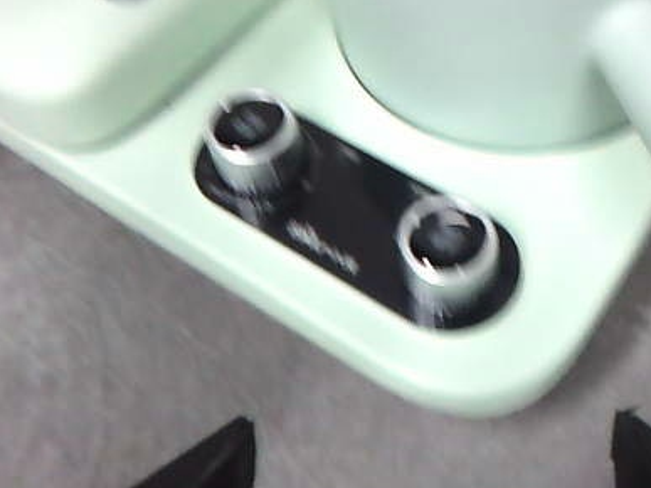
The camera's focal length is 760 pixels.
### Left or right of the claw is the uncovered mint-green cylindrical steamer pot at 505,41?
Right

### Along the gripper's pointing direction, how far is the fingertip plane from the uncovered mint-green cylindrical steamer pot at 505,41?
Approximately 14.9 cm

